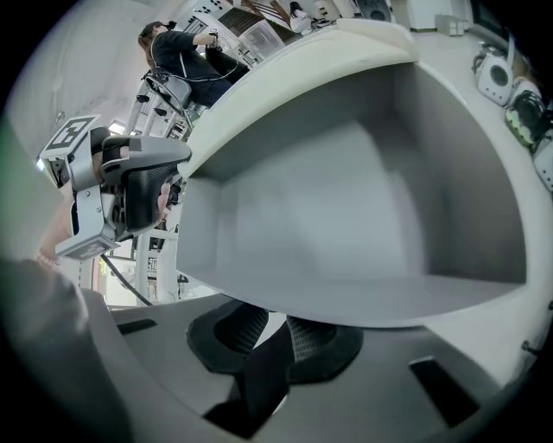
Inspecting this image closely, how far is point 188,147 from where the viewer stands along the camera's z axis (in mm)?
125

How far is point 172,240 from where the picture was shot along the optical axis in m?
0.77

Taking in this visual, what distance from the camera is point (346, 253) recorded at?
0.09 meters

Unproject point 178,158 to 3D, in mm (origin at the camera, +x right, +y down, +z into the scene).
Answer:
(-112, -70, 117)

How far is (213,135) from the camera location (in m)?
0.11

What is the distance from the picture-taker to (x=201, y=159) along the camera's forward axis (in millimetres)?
115

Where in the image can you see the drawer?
[346, 215]

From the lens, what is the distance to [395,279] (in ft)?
0.22

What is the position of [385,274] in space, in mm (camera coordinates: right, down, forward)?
(73, 36, 70)

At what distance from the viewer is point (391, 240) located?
0.07 meters

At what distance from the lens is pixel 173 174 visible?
13.5 centimetres
